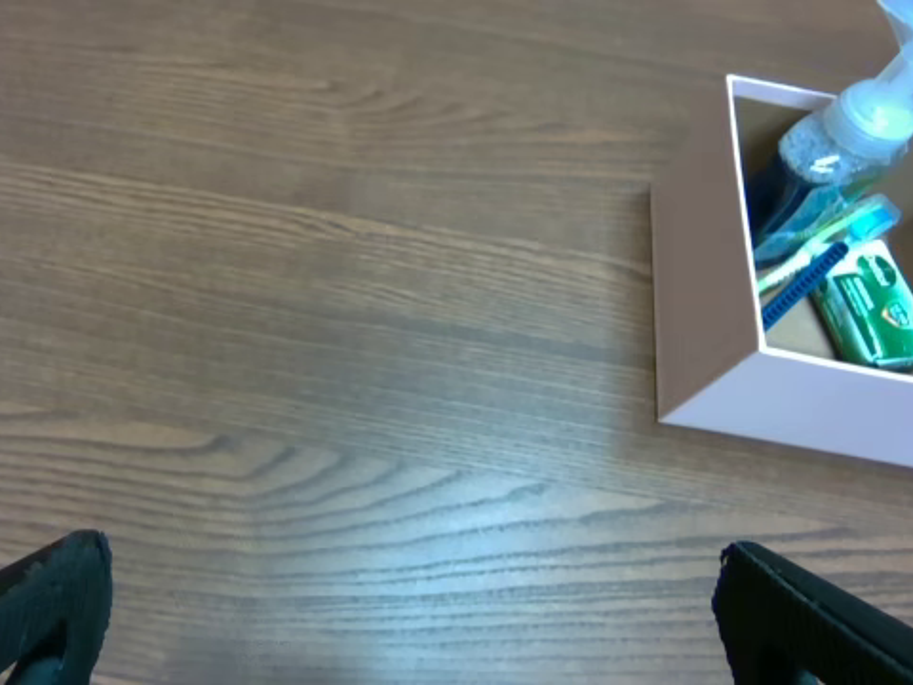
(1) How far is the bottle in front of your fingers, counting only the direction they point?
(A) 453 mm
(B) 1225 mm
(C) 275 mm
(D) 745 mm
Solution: C
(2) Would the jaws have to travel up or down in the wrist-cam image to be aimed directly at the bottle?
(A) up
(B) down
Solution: A
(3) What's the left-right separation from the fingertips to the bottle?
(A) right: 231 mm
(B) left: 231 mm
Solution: A
